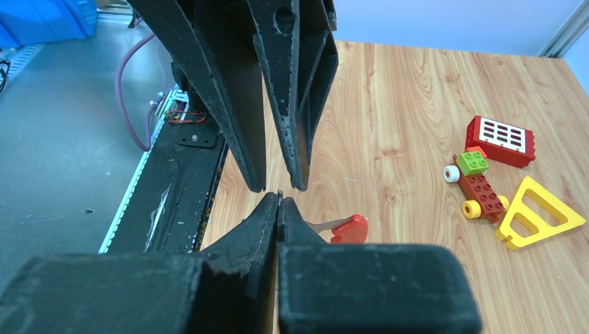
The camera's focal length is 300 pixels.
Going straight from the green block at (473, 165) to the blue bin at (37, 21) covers 90.4 cm.
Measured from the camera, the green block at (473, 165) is 45.3 cm away.
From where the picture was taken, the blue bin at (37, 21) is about 64.0 cm away.
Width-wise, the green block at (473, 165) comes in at 3.9 cm.
